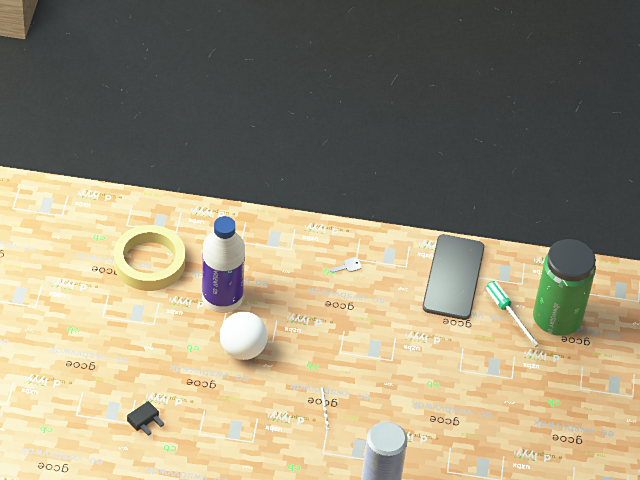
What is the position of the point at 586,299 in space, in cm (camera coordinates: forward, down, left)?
(294.2, 8.4, -37.5)

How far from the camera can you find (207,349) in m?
2.943

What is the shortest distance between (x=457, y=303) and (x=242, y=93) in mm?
1285

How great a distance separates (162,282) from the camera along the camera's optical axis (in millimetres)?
2994

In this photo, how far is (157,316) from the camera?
2.974 metres

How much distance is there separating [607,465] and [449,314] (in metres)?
0.321

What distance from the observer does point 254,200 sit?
401.0 centimetres

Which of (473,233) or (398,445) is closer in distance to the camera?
(398,445)

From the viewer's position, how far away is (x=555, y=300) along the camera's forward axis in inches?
115.26

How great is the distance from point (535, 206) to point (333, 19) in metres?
0.622

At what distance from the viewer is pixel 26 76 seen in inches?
164.54

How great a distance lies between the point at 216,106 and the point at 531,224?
0.671 meters

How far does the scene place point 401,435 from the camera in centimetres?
270.9

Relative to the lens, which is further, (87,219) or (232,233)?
(87,219)

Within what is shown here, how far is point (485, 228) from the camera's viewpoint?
13.117 feet

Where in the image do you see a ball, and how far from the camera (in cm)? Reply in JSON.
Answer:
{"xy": [243, 335], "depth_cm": 288.7}

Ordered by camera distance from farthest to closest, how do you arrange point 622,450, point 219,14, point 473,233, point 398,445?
point 219,14 > point 473,233 > point 622,450 > point 398,445

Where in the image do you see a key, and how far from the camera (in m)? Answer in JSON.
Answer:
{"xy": [348, 265], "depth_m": 3.048}

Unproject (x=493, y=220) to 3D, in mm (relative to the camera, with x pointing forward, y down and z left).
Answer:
(4012, -37, -333)
